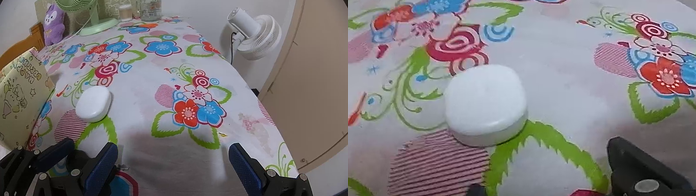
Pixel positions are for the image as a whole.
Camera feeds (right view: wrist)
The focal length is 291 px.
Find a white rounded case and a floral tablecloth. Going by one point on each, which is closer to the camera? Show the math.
White rounded case: pixel (486, 104), depth ≈ 15.0 cm
Floral tablecloth: pixel (560, 40), depth ≈ 22.0 cm
Compare the depths: 15.0 < 22.0
Answer: white rounded case
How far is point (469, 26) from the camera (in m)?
0.243
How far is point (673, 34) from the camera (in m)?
0.228
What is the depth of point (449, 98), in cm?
15.4
